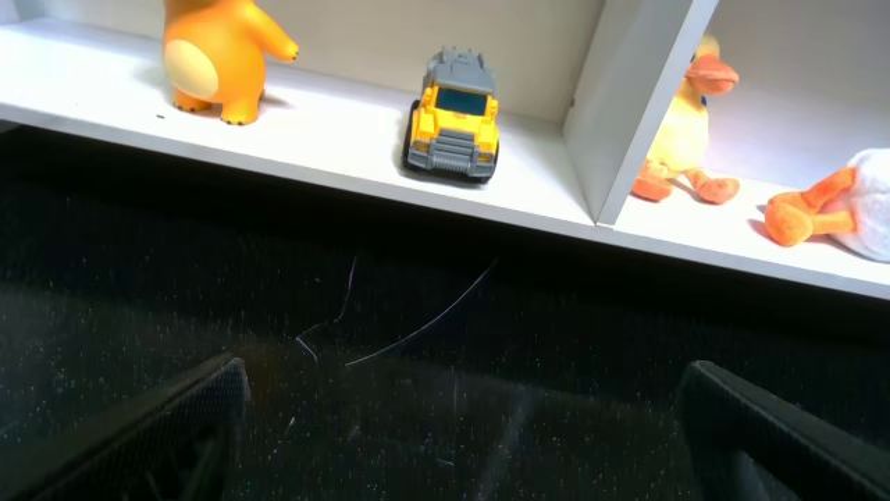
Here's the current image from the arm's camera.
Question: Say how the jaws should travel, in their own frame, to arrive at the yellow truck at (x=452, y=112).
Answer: 0.4 cm to the left, 2.5 cm up and 23.2 cm forward

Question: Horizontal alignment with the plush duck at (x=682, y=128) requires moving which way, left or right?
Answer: right

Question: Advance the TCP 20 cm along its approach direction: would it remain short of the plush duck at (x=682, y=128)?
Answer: yes

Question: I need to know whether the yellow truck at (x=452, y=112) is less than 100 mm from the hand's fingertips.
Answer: no

